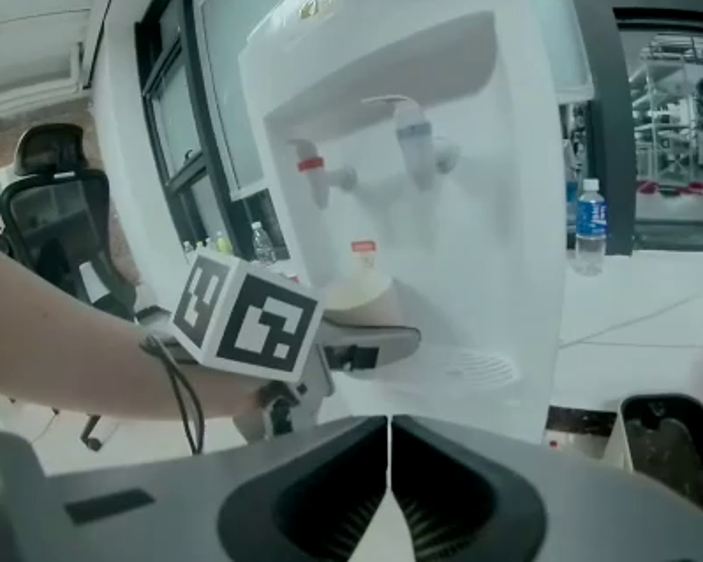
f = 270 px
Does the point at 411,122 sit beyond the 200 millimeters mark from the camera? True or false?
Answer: False
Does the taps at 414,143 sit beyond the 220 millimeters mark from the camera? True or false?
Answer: False
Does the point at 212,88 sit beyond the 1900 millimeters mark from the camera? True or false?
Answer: False
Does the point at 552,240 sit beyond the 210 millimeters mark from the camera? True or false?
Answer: False
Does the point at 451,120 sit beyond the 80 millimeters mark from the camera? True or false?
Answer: True
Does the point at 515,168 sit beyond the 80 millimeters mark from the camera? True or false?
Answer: True
